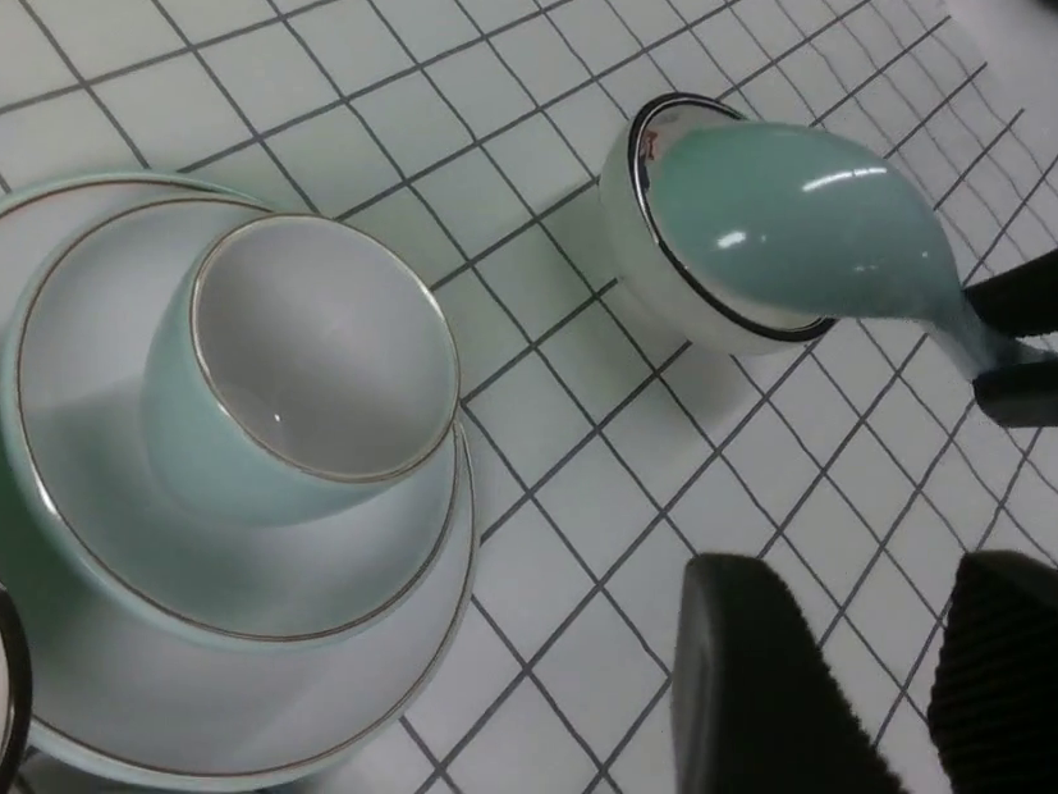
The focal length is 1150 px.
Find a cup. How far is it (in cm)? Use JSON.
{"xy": [305, 366], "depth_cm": 32.0}
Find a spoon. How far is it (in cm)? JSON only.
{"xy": [793, 219], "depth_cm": 21.9}
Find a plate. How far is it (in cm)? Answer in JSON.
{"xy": [237, 584], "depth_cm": 31.0}
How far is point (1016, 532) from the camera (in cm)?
55.7
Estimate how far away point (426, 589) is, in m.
0.346
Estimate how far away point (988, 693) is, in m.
0.102
